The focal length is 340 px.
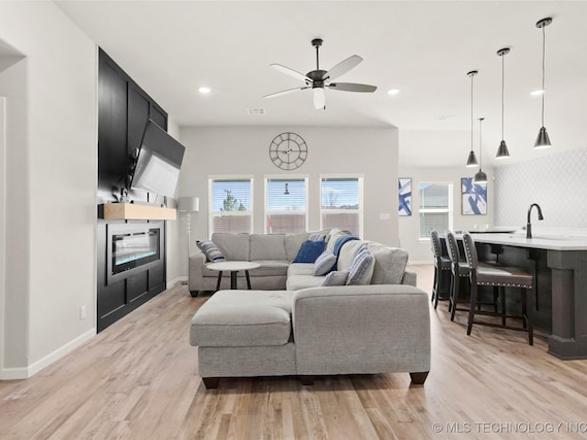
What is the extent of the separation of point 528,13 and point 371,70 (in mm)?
1602

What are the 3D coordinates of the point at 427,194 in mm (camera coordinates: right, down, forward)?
(3382, -652, 8697)

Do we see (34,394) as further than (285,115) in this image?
No

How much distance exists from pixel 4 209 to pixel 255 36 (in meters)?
2.60

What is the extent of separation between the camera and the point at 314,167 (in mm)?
6690

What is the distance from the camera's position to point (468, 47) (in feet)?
11.9

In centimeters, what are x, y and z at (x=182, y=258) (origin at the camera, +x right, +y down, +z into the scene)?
(-212, 72, 652)

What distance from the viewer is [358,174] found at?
6.70 m

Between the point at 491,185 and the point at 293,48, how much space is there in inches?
276

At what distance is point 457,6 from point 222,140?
4633 millimetres

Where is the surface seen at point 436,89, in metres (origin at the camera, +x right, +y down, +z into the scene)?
(2.00, -1.82, 4.80)

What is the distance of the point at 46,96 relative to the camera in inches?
107

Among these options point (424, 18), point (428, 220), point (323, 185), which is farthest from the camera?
point (428, 220)

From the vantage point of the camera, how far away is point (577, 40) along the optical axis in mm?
3507

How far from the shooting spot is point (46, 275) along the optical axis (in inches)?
106

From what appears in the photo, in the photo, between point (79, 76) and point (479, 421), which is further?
point (79, 76)

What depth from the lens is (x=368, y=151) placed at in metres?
6.70

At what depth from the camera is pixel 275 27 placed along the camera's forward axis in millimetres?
3221

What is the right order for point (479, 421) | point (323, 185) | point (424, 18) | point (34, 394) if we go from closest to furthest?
point (479, 421), point (34, 394), point (424, 18), point (323, 185)

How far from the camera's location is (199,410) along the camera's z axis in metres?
2.00

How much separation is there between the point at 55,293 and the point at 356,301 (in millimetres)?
2418

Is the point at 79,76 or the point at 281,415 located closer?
the point at 281,415

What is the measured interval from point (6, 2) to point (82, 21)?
2.75 ft
